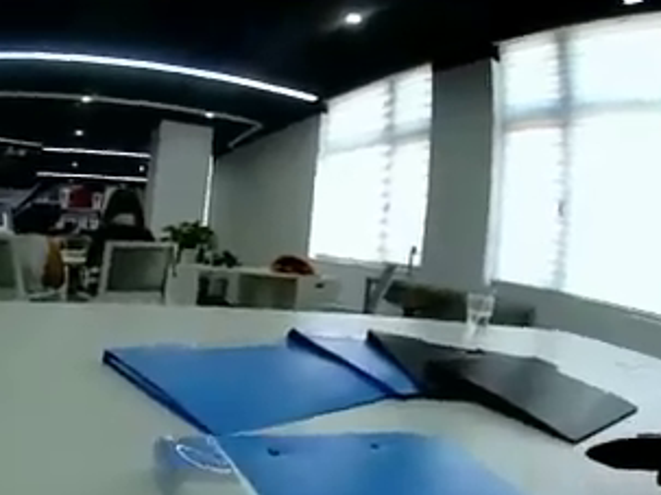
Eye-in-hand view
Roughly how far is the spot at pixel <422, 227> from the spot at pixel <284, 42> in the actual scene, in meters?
Estimated: 2.33 metres.

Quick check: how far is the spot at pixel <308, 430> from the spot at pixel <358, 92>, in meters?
~5.27 metres

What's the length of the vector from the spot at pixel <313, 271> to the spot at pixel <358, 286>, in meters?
roughly 0.90 metres

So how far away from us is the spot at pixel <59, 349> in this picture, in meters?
It's 0.54 metres away.

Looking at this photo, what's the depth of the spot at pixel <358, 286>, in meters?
Estimated at 4.90 metres.

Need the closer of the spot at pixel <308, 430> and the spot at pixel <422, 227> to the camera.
Going with the spot at pixel <308, 430>.

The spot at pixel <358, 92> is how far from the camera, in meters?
Roughly 5.25 metres.

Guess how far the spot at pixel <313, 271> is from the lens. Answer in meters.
Depth: 4.14 metres.

